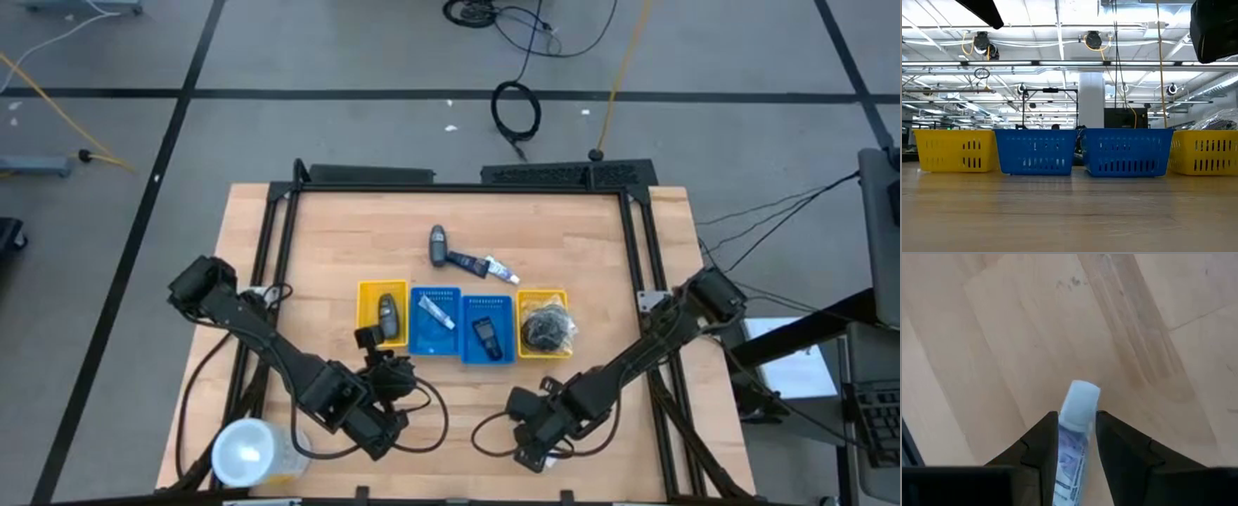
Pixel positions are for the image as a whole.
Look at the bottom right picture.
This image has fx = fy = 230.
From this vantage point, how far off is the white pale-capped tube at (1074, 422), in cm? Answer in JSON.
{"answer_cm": 11}
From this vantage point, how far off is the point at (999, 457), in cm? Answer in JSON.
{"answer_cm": 6}
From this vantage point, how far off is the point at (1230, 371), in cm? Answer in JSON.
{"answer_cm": 11}
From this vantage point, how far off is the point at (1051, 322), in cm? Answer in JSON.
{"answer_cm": 13}
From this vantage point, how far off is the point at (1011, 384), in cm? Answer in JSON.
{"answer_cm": 14}
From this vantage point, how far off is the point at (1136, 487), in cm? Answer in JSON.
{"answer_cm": 7}
